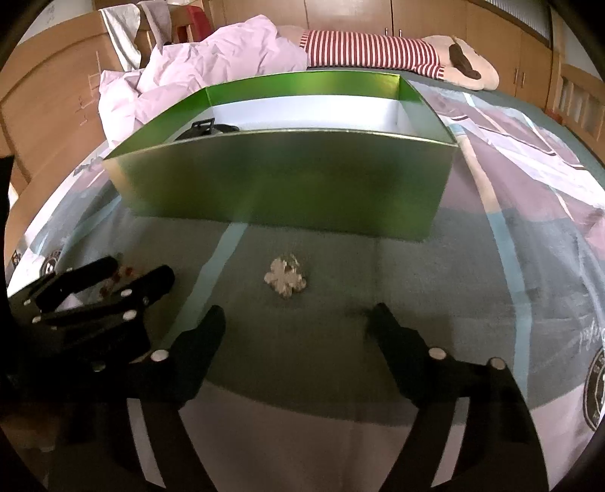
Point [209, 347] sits 86 mm from the camera.
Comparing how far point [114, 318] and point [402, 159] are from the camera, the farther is point [402, 159].
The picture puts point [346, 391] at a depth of 92 mm.
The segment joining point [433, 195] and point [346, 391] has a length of 110 mm.
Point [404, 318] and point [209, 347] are 97 mm apart.
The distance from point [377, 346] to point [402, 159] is 93 mm.
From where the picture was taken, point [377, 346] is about 104 mm away.
